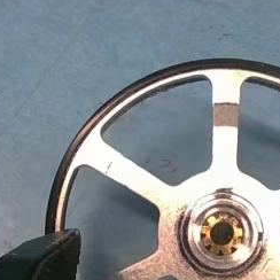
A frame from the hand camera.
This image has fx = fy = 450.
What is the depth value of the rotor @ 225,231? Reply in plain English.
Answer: I'd estimate 10.4 cm.
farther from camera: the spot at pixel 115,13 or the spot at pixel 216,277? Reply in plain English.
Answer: My answer is the spot at pixel 115,13.
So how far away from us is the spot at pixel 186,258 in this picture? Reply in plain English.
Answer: Approximately 10.5 cm.
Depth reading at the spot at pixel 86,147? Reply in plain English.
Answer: About 11.4 cm.
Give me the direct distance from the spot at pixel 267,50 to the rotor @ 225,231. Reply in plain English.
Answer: Straight line: 8.9 cm.
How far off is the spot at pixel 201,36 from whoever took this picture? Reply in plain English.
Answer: It's about 17.3 cm away.
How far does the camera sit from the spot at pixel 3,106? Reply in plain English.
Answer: The camera is 16.7 cm from the spot at pixel 3,106.
